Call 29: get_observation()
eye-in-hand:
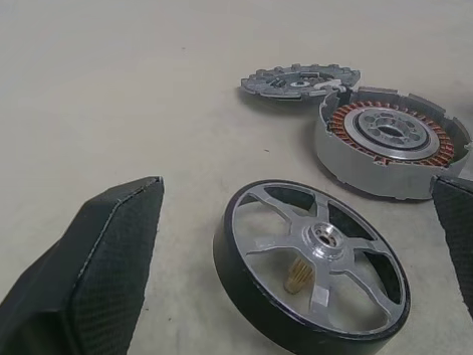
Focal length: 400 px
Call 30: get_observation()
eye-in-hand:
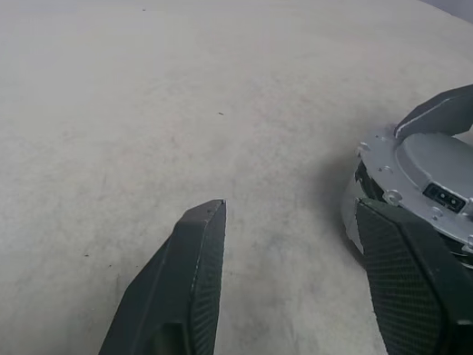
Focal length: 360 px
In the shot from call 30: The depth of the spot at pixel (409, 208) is 0.140 m.
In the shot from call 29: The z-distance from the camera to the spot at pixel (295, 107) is 0.273 m.
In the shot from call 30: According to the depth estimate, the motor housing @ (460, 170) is 0.154 m from the camera.
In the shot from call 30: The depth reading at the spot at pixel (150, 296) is 0.064 m.
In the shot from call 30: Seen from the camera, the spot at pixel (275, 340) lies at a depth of 0.131 m.
